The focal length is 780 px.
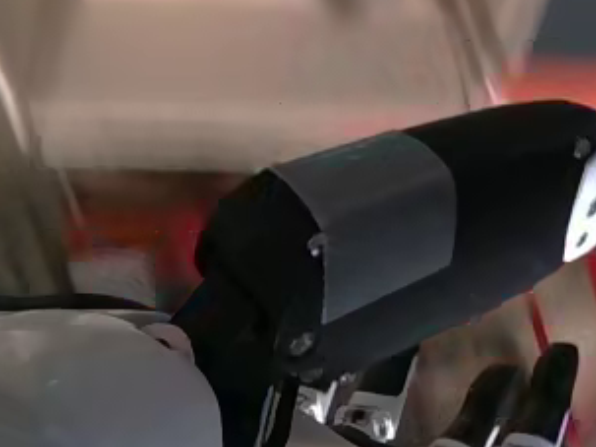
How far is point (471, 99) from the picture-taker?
34.0 centimetres

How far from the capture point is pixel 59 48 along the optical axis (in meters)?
0.36

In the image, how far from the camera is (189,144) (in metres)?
0.35

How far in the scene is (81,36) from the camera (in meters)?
0.36
